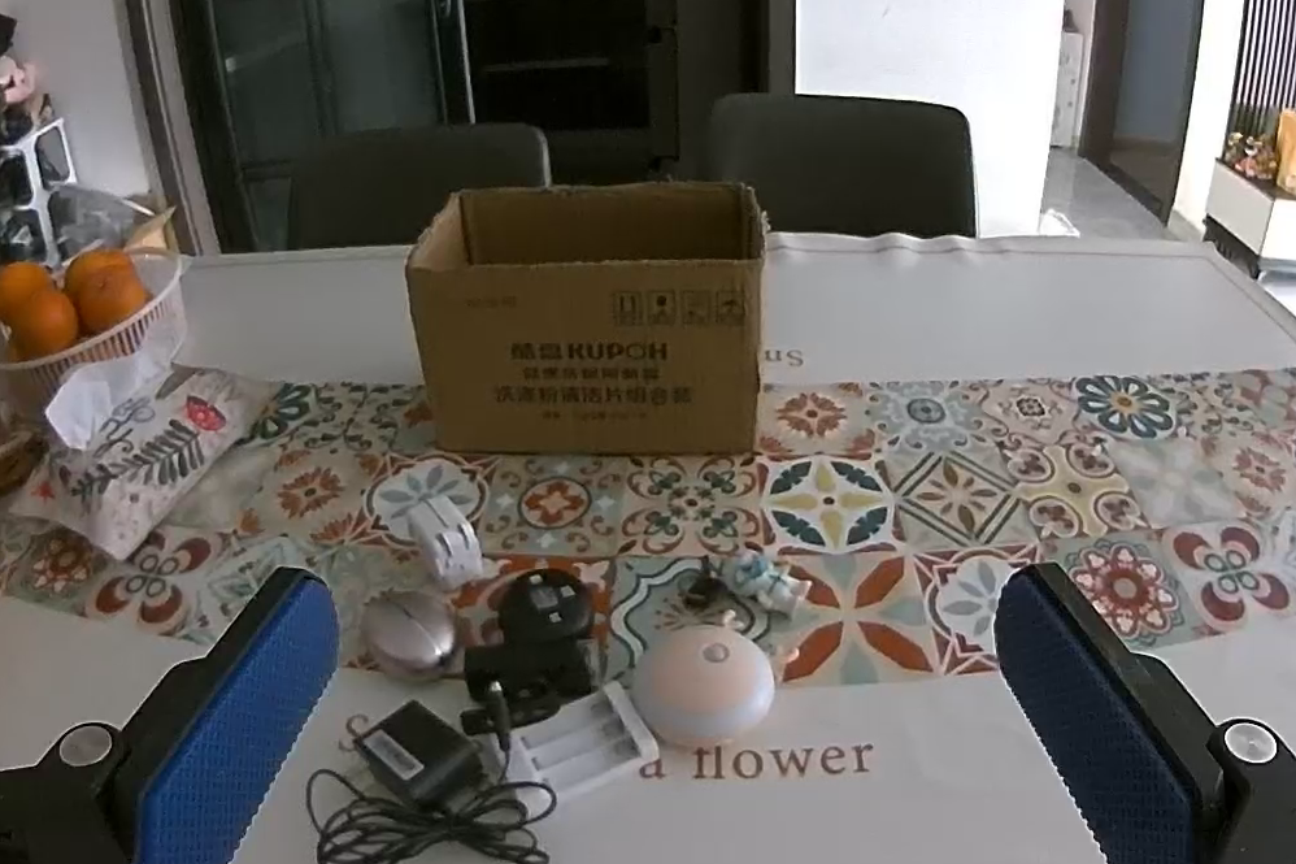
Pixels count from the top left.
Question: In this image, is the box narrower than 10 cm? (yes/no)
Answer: No.

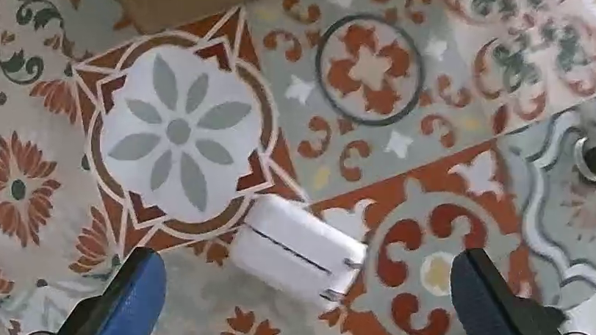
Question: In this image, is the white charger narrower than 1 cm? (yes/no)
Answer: No.

